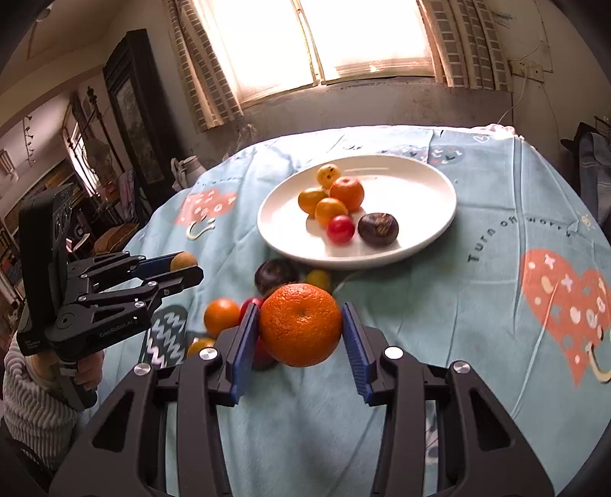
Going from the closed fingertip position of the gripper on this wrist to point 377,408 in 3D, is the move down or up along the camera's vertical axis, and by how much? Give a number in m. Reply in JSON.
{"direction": "down", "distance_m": 0.070}

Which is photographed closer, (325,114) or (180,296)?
(180,296)

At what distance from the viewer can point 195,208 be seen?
456 millimetres

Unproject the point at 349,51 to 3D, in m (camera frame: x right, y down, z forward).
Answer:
(0.214, -0.892, 0.759)

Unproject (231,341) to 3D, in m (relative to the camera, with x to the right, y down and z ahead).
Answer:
(-0.029, 0.037, 0.087)

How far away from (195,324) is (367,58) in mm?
1144

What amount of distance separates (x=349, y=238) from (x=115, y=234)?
2.03 m

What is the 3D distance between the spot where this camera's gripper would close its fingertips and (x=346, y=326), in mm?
32

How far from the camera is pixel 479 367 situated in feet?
0.38

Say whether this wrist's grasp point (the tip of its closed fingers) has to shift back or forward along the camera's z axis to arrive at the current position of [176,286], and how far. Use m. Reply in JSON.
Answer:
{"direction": "forward", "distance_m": 0.036}

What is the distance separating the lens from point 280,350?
10.3cm

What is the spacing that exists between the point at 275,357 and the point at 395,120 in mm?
1121

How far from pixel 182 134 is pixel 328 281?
5.646ft

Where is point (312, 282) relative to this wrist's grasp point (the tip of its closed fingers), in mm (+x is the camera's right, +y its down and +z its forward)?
(9, -7, 85)

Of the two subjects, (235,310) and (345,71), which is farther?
(345,71)

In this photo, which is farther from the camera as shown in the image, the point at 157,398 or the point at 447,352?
the point at 447,352

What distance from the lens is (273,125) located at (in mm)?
1157

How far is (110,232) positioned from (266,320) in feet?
7.26

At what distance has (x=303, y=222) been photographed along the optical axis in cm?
31.4

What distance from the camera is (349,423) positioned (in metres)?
0.12

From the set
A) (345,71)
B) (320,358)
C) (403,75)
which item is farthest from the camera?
(345,71)

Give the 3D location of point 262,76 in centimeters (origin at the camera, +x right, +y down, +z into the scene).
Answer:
(-22.1, -95.2, 102.2)

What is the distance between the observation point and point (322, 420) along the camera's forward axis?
130 millimetres

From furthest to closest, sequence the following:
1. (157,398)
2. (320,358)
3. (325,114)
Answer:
(325,114) → (320,358) → (157,398)

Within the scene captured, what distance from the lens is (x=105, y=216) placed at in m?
2.25

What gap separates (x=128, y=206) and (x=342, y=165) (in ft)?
6.62

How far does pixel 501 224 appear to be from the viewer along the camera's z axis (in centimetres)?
19.5
